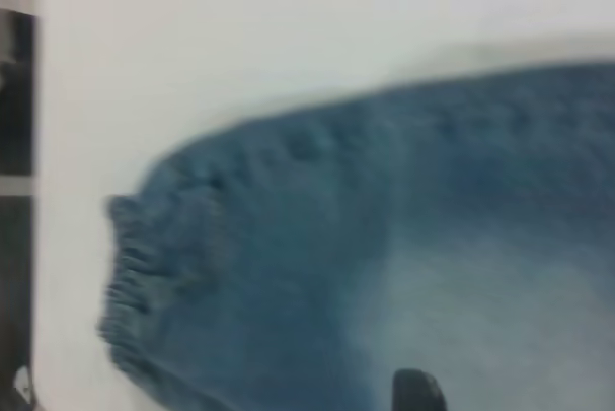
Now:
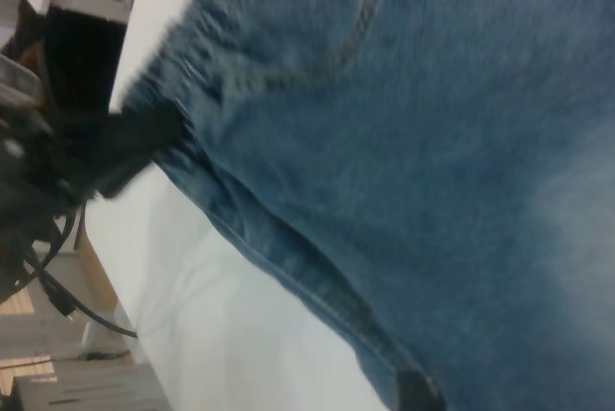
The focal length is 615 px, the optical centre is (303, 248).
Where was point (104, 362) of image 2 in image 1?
out of view
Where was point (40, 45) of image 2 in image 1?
out of view
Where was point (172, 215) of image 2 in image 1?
[102, 364]
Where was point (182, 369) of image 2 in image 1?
out of view
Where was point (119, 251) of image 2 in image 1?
[66, 406]
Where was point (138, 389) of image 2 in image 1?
out of view
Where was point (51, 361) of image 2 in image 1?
out of view
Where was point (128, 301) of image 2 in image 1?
out of view
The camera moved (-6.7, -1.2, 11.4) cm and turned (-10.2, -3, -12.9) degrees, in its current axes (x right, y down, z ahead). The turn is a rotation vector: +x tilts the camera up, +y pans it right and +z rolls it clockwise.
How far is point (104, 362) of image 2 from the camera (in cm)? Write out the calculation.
In image 1: out of view, so can't triangulate
Depth ≈ 142.5 cm
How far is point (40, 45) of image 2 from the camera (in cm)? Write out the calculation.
In image 1: out of view, so can't triangulate
Depth ≈ 179.3 cm
